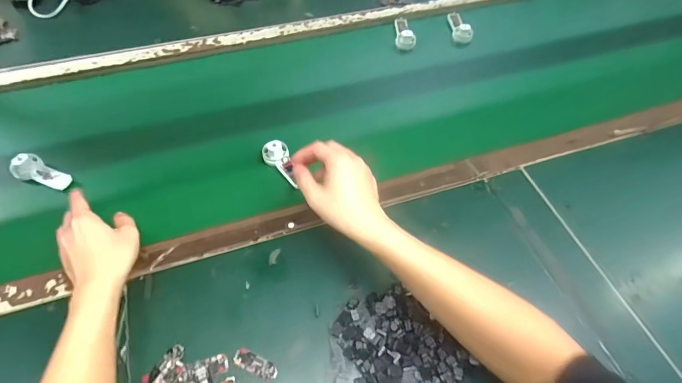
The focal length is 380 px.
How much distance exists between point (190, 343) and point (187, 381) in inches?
1.60

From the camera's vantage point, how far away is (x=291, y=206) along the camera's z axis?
543 mm

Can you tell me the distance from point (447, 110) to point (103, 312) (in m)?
0.61

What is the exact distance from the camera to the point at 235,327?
0.44m

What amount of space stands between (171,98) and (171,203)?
28.3 cm

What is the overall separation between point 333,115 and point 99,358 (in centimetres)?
56.7

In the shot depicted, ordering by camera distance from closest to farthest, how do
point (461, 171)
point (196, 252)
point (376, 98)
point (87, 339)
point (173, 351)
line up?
point (87, 339) → point (173, 351) → point (196, 252) → point (461, 171) → point (376, 98)

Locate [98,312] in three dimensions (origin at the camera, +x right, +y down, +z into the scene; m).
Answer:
(-0.229, 0.114, 0.357)

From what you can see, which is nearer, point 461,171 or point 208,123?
point 461,171

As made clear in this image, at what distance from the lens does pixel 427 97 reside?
70.7 centimetres

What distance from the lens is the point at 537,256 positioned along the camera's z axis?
50.9 cm

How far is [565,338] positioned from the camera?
35.3 centimetres

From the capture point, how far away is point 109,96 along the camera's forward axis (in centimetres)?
65.9

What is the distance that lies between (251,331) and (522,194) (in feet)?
1.37

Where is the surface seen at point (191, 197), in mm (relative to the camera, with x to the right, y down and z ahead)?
(-208, 8, 525)

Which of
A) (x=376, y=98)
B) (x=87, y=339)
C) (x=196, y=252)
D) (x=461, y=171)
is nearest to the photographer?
(x=87, y=339)

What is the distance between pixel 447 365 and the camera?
0.43 metres

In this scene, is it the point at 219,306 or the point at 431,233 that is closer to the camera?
the point at 219,306

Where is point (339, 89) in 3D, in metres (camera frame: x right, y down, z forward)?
(-0.004, -0.201, 0.749)

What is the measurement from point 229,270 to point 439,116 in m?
0.47

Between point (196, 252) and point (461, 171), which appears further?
point (461, 171)

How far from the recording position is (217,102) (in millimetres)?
745

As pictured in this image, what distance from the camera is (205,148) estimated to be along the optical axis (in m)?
0.57
